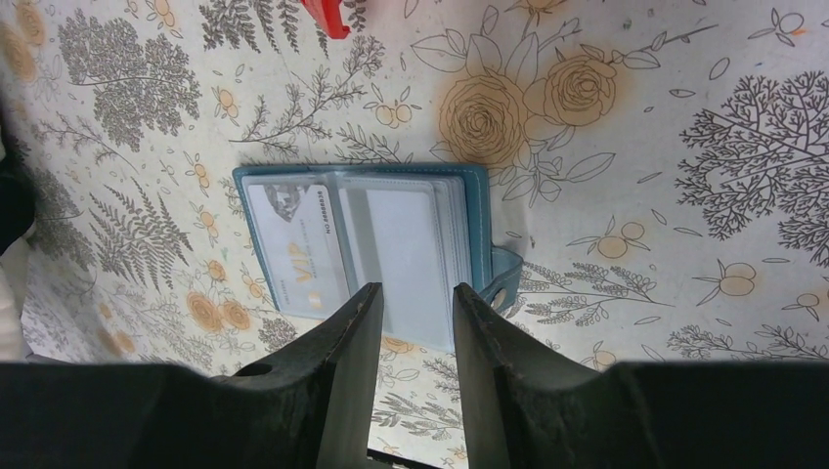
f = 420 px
Q: After a top-bottom mirror of this image, would the pale VIP credit card located at (288, 204) sit in the left or right half? Return JSON.
A: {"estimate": "left"}
Q: Should the operator aim the camera further right or left to frame the floral cloth located at (637, 109) in the middle? Return JSON.
A: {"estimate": "right"}
